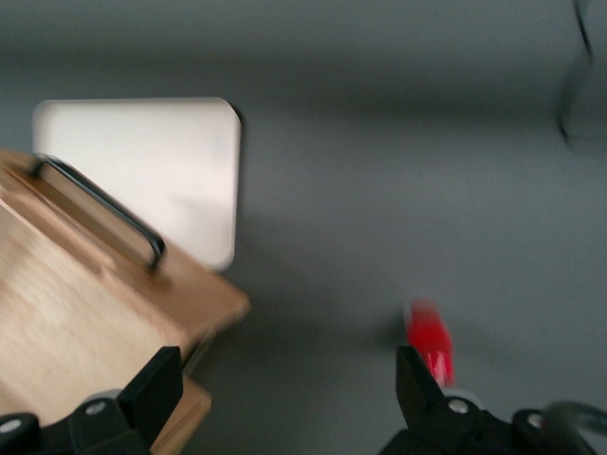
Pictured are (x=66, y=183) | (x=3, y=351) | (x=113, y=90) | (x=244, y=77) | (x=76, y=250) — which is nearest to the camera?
(x=76, y=250)

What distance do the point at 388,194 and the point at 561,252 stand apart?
0.257 metres

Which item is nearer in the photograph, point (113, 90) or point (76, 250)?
point (76, 250)

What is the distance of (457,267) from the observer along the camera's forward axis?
21.42 inches

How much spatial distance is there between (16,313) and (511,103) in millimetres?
672

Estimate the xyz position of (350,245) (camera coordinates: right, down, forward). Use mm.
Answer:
(66, 27, 570)

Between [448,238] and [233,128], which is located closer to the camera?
[448,238]

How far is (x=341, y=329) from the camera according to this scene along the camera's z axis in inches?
22.87

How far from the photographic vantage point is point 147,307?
12.13 inches

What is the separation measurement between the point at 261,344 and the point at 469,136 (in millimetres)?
460

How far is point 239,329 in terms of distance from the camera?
61.2 cm

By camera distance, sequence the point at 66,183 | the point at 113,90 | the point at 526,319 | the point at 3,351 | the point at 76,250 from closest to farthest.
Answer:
the point at 76,250, the point at 66,183, the point at 3,351, the point at 526,319, the point at 113,90

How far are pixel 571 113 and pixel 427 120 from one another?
7.64 inches

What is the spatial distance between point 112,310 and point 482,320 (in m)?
0.492

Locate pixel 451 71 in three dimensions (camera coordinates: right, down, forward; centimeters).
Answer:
(21.0, -22.9, 53.0)

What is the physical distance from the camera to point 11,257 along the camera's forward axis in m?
0.374

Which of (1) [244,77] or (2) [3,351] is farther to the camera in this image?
(1) [244,77]

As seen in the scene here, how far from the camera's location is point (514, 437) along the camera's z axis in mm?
90

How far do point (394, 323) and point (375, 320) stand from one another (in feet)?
0.096

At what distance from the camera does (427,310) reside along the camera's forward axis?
52.5cm

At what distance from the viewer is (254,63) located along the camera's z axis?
0.581 metres

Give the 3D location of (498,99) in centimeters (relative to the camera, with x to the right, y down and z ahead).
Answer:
(27.3, -18.6, 52.1)

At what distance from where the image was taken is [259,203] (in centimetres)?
59.3
